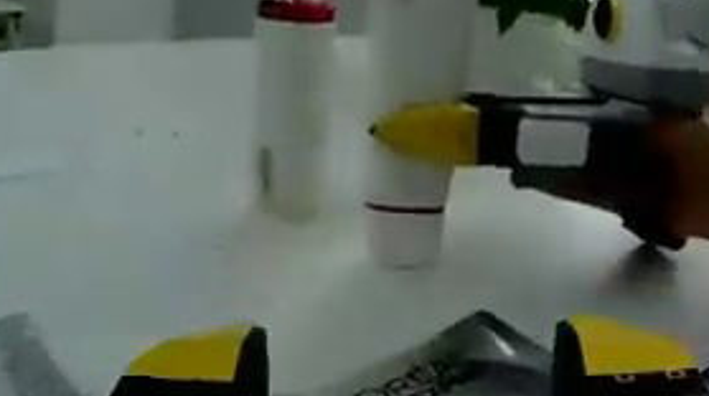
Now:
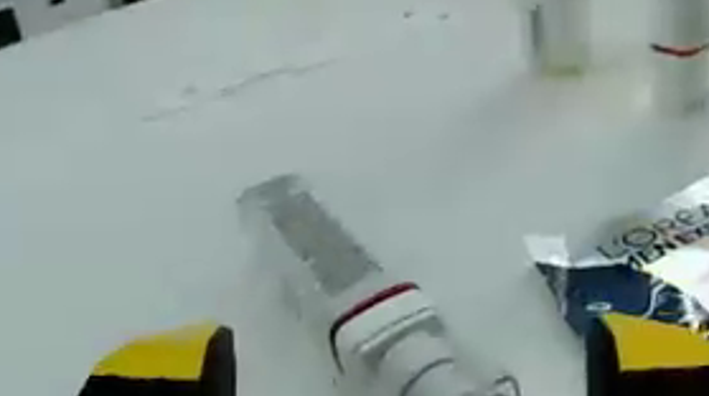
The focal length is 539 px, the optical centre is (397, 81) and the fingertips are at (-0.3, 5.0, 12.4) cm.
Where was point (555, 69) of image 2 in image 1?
[281, 215]
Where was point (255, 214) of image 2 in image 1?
out of view
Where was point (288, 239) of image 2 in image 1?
[21, 390]
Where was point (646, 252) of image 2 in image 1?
out of view
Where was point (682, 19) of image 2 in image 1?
[404, 178]
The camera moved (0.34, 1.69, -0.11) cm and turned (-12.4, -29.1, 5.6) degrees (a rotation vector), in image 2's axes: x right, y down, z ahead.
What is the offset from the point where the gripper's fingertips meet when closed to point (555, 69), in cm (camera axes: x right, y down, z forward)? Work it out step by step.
Match in image 1: (281, 215)
Lens distortion: too large to triangulate
Depth ≈ 31.1 cm
Right of the camera ≈ 9.4 cm
Down from the camera ≈ -0.7 cm
Offset = (right, down, depth) - fingertips = (9.4, -0.7, 31.1) - (-0.3, 5.0, 12.4) = (9.7, -5.7, 18.7) cm
Between the fingers? no
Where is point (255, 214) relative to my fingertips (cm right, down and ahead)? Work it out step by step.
Match in image 1: out of view, so can't triangulate
Depth ≈ 17.2 cm
Right of the camera ≈ -4.8 cm
Down from the camera ≈ 4.5 cm
Offset = (right, down, depth) - fingertips = (-4.8, 4.5, 17.2) - (-0.3, 5.0, 12.4) = (-4.5, -0.5, 4.8) cm
Between the fingers? no
